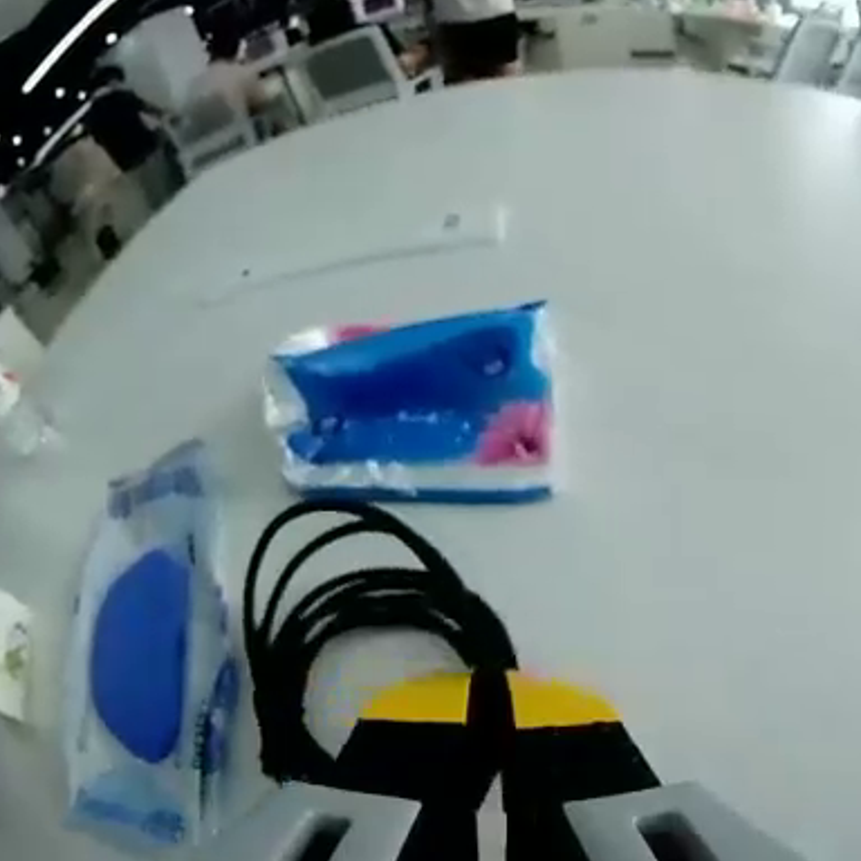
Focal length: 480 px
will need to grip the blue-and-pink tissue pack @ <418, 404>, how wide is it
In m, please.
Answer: around 0.074m
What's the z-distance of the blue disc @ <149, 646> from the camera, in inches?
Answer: around 6.8in
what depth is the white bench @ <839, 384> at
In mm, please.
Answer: around 185mm
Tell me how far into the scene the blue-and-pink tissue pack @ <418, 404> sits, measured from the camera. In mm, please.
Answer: around 209mm
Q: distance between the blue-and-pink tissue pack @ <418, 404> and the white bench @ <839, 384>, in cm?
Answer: around 20.5cm
